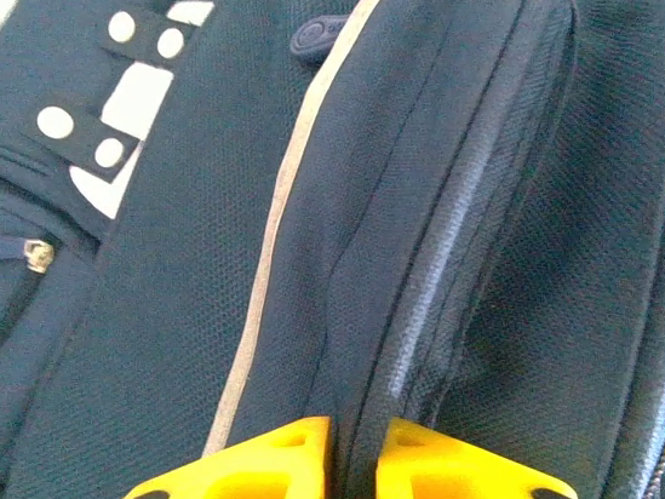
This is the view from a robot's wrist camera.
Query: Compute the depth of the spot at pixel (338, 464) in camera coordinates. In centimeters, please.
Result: 7.4 cm
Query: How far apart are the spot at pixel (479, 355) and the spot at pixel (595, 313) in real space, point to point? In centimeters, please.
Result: 2.4 cm
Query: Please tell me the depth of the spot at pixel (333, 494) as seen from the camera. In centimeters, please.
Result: 7.2 cm
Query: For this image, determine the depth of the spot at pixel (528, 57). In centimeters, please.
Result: 8.0 cm
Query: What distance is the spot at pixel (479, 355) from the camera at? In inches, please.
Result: 3.9 in
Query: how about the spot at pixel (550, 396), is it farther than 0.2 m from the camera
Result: no
